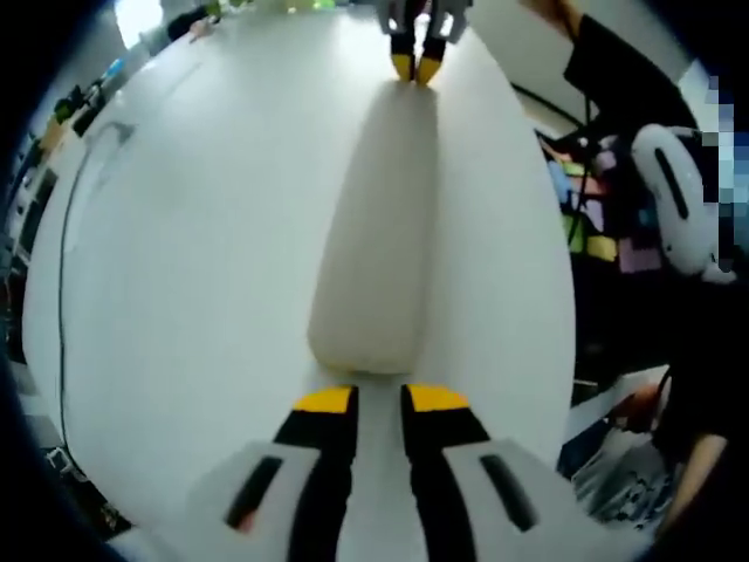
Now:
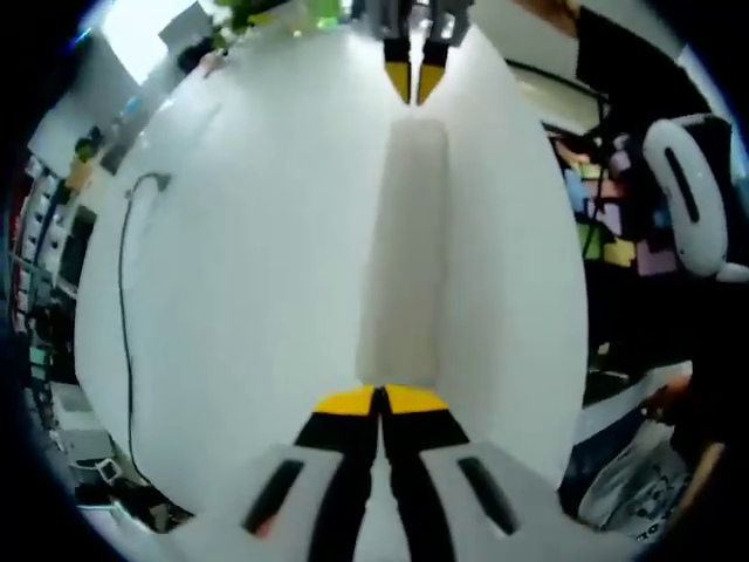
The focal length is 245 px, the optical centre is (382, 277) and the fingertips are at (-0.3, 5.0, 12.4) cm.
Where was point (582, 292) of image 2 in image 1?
[568, 283]
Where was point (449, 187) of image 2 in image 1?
[438, 175]
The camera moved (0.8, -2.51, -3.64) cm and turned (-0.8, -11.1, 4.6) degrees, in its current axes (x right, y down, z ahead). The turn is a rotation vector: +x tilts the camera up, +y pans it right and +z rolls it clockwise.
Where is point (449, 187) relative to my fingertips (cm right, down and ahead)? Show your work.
Same point in image 1: (438, 175)
Lens distortion: too large to triangulate
Estimated depth ≈ 21.2 cm
Right of the camera ≈ 6.3 cm
Down from the camera ≈ -8.4 cm
From the fingertips = (right, down, depth) − fingertips = (6.3, -8.4, 21.2) − (-0.3, 5.0, 12.4) = (6.6, -13.4, 8.8) cm
If I closed now, would that point be between the fingertips? no
